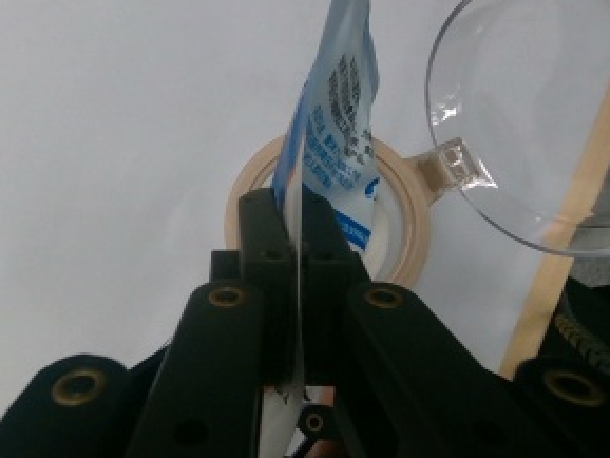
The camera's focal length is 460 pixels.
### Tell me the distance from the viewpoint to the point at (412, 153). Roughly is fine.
From where the picture was taken, the point at (412, 153) is about 29 centimetres away.

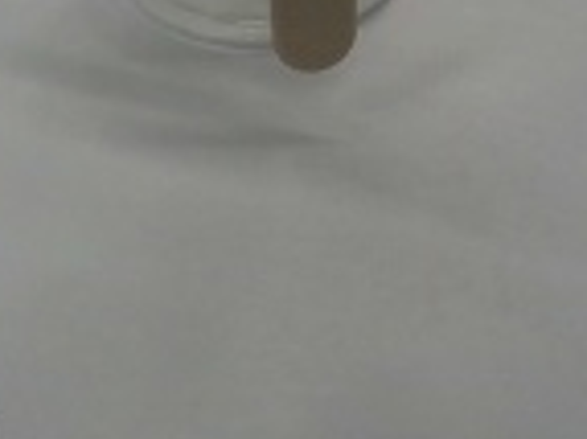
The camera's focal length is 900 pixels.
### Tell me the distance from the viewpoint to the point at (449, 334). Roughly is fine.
From where the picture was taken, the point at (449, 334) is about 17 centimetres away.

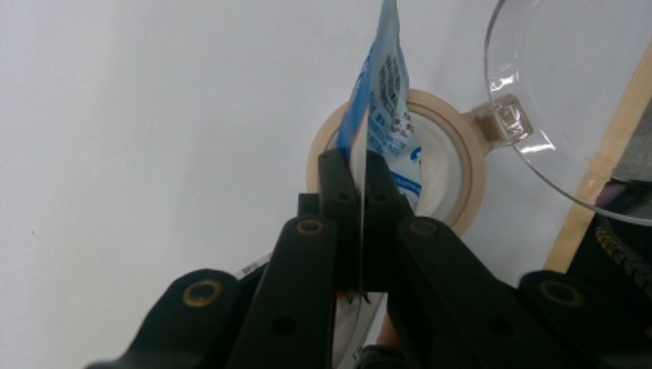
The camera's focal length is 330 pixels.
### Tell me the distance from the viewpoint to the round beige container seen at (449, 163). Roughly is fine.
From where the picture was taken, the round beige container seen at (449, 163) is about 15 centimetres away.

